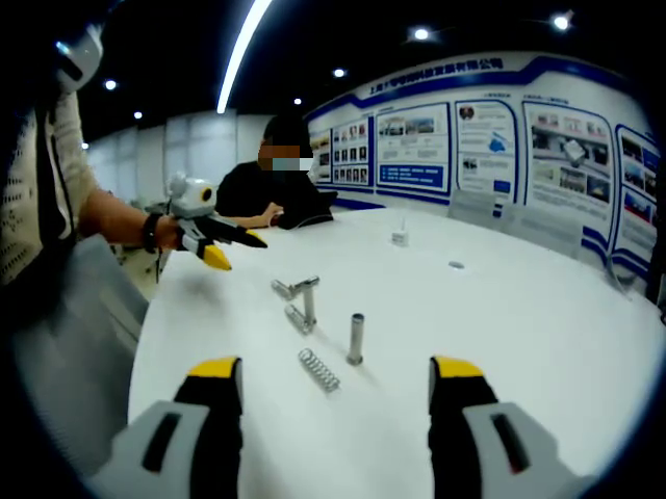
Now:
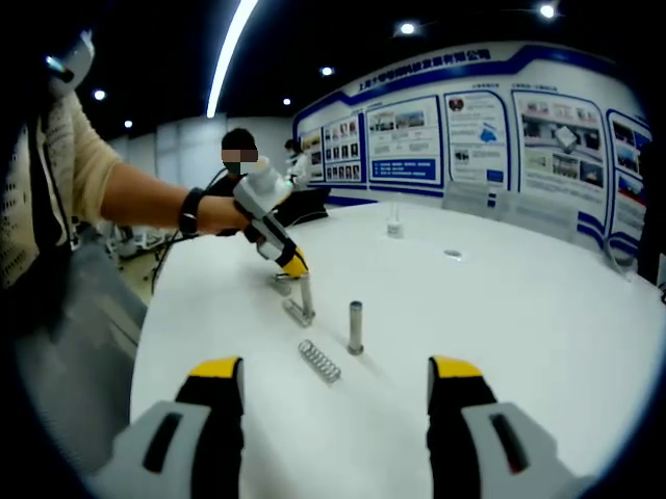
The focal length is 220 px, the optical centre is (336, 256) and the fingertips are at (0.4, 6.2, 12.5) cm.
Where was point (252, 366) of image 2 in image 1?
[251, 367]
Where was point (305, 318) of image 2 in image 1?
[306, 325]
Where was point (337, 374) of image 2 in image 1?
[336, 384]
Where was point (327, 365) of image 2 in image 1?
[326, 374]
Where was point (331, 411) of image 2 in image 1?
[328, 419]
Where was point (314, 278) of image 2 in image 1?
[317, 284]
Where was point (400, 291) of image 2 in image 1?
[402, 302]
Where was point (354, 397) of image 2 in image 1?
[351, 407]
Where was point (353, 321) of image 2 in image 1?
[354, 333]
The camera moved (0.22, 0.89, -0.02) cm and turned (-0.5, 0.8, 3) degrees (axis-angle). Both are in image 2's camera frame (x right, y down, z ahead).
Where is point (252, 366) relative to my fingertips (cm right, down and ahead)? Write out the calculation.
In image 1: (251, 367)
Lens distortion: too large to triangulate
Estimated depth ≈ 18.6 cm
Right of the camera ≈ -8.3 cm
Down from the camera ≈ 10.8 cm
Offset = (right, down, depth) − fingertips = (-8.3, 10.8, 18.6) − (0.4, 6.2, 12.5) = (-8.7, 4.6, 6.1) cm
Would the fingertips close on that exact spot? no
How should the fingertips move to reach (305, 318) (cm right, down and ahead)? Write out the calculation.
In image 1: (306, 325)
Lens distortion: small
Without the rotation = (306, 325) rotated by (0.5, -0.8, -3) degrees = (307, 325)
Parallax in y = 325 − 318 = 7 px, too small to triangulate
Estimated depth ≈ 25.4 cm
Right of the camera ≈ -3.7 cm
Down from the camera ≈ 7.4 cm
Offset = (right, down, depth) − fingertips = (-3.7, 7.4, 25.4) − (0.4, 6.2, 12.5) = (-4.1, 1.2, 12.9) cm
Would the fingertips close on that exact spot? no
